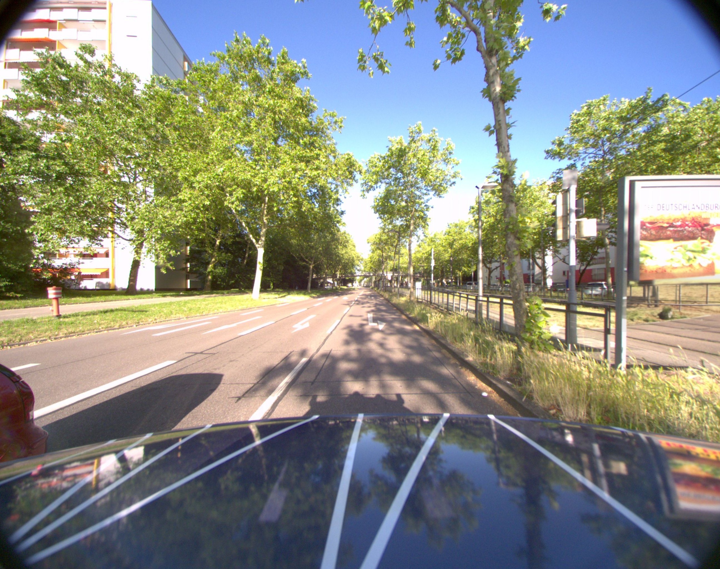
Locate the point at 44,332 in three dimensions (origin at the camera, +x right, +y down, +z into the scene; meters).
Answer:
(-10.51, 1.51, 8.39)

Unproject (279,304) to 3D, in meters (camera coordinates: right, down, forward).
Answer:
(-7.16, 1.52, 22.07)

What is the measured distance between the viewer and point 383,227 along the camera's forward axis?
26.9m

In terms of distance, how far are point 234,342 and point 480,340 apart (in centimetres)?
730

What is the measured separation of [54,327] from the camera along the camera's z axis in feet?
29.5

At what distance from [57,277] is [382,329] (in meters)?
23.2

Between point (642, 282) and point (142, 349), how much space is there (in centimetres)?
1081

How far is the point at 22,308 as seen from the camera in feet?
41.0

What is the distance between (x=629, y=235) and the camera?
3.23 m

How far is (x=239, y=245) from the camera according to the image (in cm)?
3873

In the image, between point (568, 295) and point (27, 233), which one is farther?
point (27, 233)

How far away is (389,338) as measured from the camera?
7.74 m

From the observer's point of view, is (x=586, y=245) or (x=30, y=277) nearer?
(x=586, y=245)

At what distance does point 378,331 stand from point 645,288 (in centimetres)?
674

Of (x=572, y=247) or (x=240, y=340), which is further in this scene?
(x=240, y=340)

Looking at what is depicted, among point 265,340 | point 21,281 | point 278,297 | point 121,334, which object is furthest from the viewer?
point 278,297

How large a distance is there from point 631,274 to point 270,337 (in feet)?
28.2

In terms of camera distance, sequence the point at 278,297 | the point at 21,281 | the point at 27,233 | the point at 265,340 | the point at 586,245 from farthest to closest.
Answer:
1. the point at 278,297
2. the point at 21,281
3. the point at 27,233
4. the point at 265,340
5. the point at 586,245

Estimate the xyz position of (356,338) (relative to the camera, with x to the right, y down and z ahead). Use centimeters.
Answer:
(-15, 160, 789)

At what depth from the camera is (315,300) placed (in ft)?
92.3

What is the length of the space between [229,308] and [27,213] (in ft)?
39.0

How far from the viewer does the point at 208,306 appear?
16.7 m

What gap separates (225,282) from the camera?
118ft
